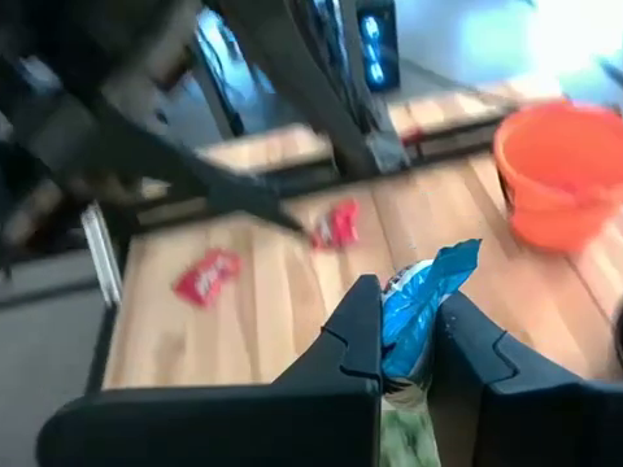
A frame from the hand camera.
Find the depth of the red packet at 197,287. 559 millimetres
Can u tell how long the red packet at 197,287 is 85 millimetres
